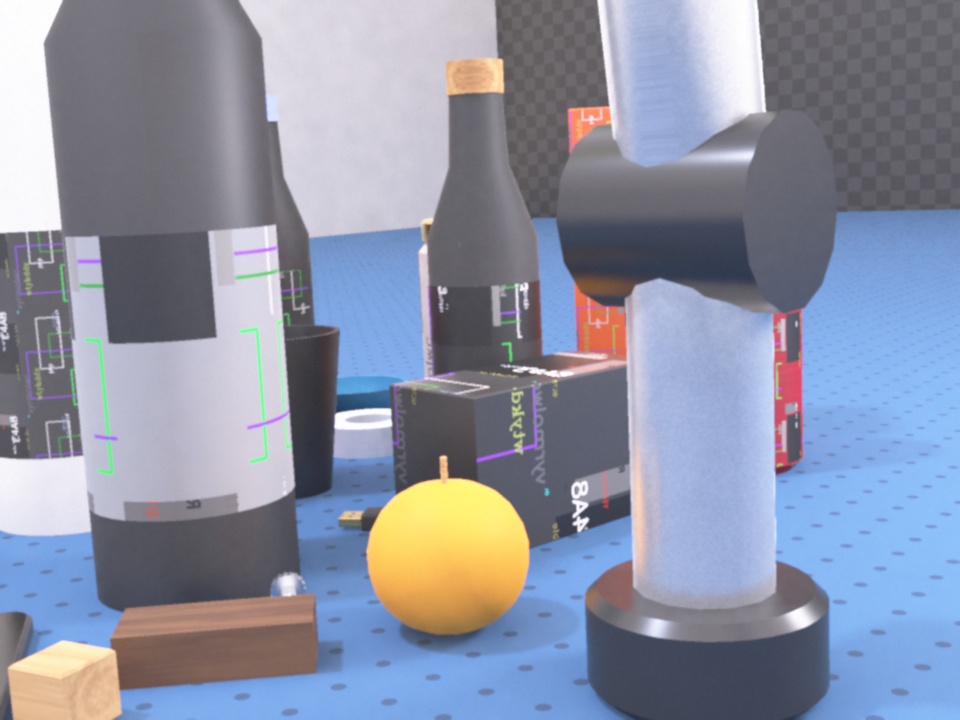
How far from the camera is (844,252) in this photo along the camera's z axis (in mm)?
2238

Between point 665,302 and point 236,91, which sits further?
point 236,91

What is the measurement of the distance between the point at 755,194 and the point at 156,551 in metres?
0.285

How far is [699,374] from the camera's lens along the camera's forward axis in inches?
14.40

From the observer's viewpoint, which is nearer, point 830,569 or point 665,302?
point 665,302

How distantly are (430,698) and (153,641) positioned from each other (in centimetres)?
10.0

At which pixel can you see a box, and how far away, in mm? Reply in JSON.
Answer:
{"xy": [524, 437], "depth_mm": 551}

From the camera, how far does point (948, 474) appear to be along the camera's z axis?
0.655 metres

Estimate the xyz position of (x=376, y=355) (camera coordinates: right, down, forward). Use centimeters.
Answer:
(-10.3, -0.4, 120.4)

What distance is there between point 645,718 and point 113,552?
0.786 ft

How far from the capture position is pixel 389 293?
1856 millimetres

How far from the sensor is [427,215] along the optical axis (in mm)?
4392

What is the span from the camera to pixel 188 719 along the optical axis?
1.303ft

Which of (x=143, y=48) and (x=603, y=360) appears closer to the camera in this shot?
(x=143, y=48)

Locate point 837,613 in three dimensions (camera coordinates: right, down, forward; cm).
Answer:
(13.7, 9.7, 46.3)

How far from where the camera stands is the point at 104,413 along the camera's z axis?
48.8cm

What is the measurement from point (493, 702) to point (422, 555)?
0.200 ft

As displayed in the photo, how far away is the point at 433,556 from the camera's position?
1.422ft
